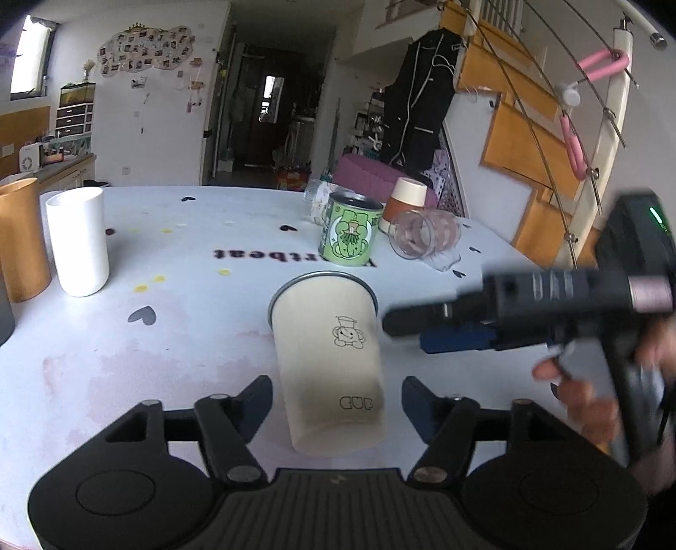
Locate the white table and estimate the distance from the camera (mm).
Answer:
(169,330), 244 mm

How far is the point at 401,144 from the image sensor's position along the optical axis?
1152 millimetres

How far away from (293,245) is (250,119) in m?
4.356

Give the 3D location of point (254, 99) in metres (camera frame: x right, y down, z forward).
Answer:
(-1.169, -2.947, 3.617)

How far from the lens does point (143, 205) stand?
46.6 cm

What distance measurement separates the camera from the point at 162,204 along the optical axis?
478 mm

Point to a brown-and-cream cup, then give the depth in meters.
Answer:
[403, 202], 0.519 meters

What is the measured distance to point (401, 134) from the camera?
114.2 cm

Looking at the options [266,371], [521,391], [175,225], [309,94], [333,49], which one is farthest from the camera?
[309,94]

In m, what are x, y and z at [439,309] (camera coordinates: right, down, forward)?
(0.051, 0.000, 0.151)

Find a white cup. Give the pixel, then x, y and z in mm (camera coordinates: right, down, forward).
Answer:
(77, 241), at (-238, -62, 211)

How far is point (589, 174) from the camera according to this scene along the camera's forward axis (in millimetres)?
487

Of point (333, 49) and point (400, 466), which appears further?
point (333, 49)

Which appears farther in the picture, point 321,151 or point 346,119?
point 321,151

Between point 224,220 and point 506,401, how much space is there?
0.455m

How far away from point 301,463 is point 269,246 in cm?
30.6

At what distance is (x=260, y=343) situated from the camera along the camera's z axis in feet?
0.850

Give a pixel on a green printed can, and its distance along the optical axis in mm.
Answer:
[350,233], 386 mm

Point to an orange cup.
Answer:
(18,236)

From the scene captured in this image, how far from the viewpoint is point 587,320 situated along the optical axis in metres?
0.121

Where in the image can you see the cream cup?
[329, 360]

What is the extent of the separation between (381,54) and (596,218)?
5.616 feet

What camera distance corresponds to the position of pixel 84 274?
0.233m
